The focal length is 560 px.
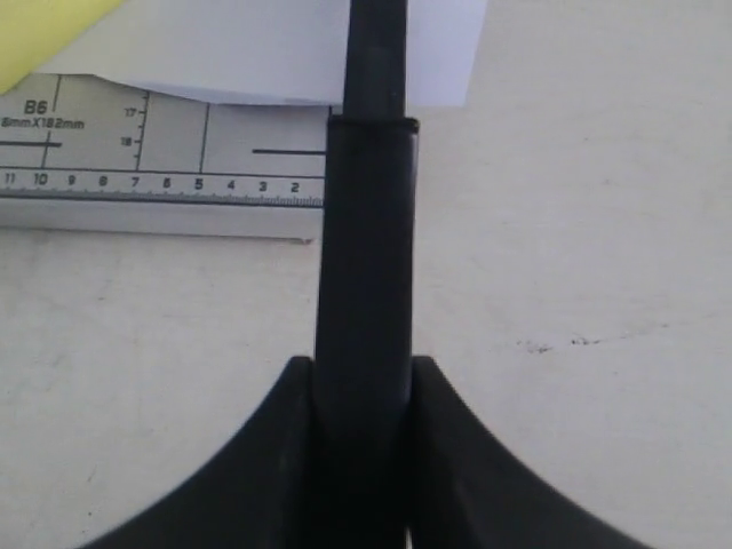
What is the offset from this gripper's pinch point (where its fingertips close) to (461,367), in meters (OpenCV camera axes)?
(0.037, 0.011, 0.086)

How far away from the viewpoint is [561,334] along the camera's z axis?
208mm

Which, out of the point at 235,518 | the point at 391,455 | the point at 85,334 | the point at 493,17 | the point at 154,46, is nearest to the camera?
the point at 235,518

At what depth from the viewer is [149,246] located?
217 mm

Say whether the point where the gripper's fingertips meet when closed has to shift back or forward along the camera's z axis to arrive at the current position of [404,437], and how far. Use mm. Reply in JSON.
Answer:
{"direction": "back", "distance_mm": 34}

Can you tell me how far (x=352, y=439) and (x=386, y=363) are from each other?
0.012 m

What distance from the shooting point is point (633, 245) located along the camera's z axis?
214 millimetres

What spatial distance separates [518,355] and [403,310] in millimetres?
131

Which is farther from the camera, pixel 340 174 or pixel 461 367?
pixel 461 367

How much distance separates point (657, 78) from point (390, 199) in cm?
18.4

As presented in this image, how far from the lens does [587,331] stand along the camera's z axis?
0.684 feet

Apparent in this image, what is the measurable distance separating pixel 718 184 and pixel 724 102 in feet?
0.112

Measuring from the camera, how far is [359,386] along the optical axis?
0.089 meters

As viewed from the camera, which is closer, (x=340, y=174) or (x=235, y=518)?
(x=235, y=518)

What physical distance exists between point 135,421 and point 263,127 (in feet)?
0.377

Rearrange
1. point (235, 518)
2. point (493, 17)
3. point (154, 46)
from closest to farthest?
point (235, 518), point (154, 46), point (493, 17)

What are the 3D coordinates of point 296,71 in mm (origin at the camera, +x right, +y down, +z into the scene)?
(-21, -57, 188)

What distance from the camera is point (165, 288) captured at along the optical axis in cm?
21.4

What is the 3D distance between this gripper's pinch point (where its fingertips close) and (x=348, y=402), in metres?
0.034

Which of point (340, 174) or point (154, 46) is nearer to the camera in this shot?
point (340, 174)

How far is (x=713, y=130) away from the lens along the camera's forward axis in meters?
0.222

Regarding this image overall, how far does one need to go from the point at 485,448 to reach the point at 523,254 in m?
0.148

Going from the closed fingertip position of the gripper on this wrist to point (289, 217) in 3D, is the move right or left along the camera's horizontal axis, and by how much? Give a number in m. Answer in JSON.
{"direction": "left", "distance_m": 0.024}

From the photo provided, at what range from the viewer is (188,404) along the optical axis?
0.676ft

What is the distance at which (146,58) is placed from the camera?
18.9 centimetres

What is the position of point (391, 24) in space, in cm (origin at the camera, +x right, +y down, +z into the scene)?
(0.6, -4.1, 10.7)

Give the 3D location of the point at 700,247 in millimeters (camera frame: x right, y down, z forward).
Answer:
(127, 2, 213)
